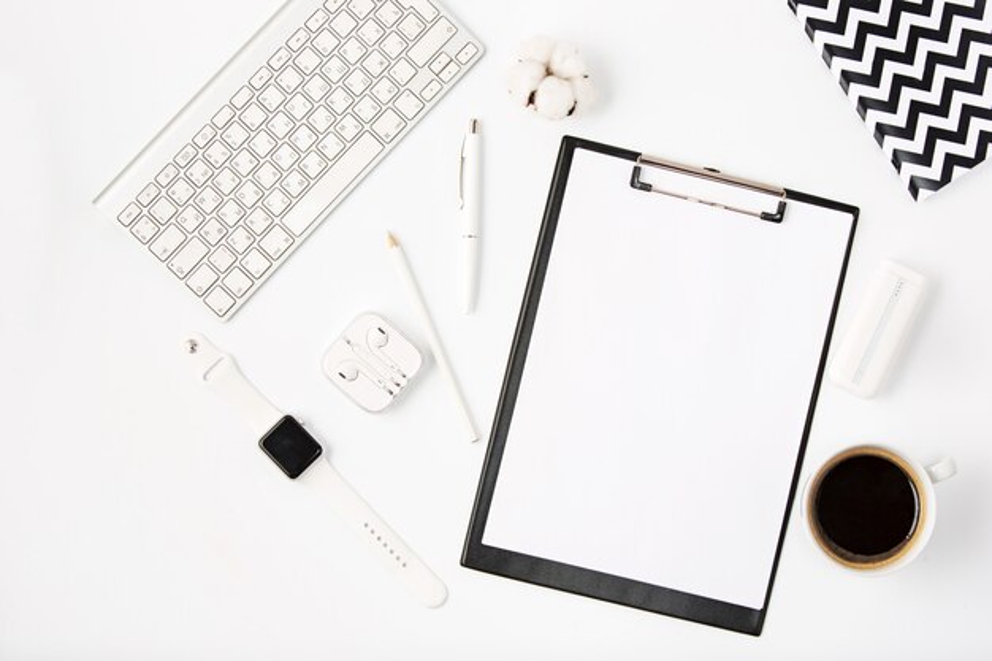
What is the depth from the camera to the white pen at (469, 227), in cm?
70.7
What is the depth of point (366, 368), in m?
0.705
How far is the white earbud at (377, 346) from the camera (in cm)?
70.3
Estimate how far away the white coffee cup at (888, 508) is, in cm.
66.4
